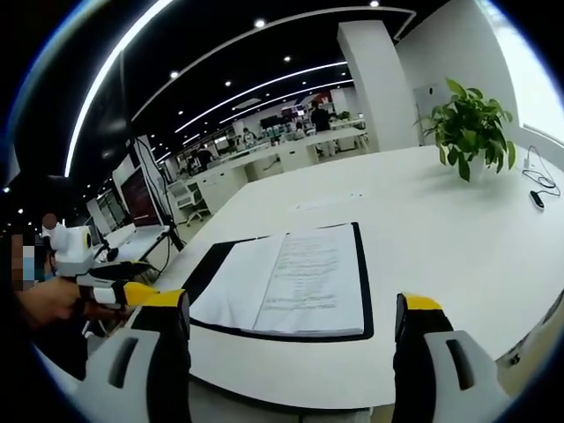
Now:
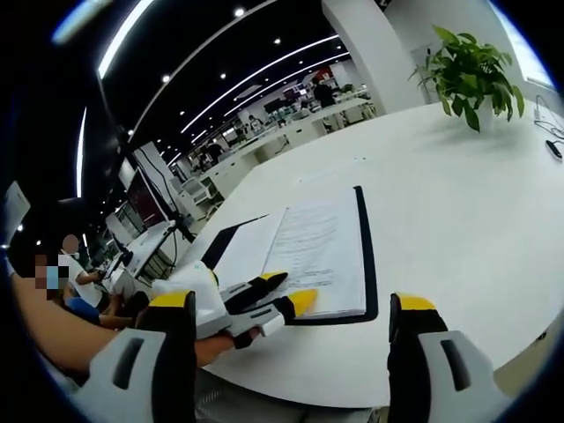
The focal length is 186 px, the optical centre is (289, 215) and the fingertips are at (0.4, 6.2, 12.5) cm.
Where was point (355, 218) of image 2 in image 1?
[353, 251]
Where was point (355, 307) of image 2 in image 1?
[354, 326]
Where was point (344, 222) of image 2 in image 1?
[343, 255]
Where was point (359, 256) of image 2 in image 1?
[357, 285]
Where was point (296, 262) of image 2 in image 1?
[299, 285]
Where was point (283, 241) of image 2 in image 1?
[285, 265]
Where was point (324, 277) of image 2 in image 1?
[328, 301]
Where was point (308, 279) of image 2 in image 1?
[313, 302]
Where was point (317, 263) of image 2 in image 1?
[321, 289]
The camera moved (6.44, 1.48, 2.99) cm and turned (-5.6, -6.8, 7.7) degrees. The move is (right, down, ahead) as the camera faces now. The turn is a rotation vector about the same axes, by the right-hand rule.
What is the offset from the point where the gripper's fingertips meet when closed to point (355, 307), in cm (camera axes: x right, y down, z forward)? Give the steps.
Match in image 1: (354, 326)
Lens distortion: too large to triangulate
Estimated depth ~ 19.7 cm
Right of the camera ~ 8.0 cm
Down from the camera ~ 11.1 cm
Offset = (right, down, depth) - fingertips = (8.0, 11.1, 19.7) - (0.4, 6.2, 12.5) = (7.6, 4.9, 7.2) cm
Is that point where the fingertips would close? no
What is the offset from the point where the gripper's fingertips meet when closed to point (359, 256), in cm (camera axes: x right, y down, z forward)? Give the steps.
Match in image 1: (357, 285)
Lens distortion: too large to triangulate
Estimated depth ~ 25.8 cm
Right of the camera ~ 10.3 cm
Down from the camera ~ 6.1 cm
Offset = (right, down, depth) - fingertips = (10.3, 6.1, 25.8) - (0.4, 6.2, 12.5) = (9.9, -0.1, 13.3) cm
Is that point where the fingertips would close? no
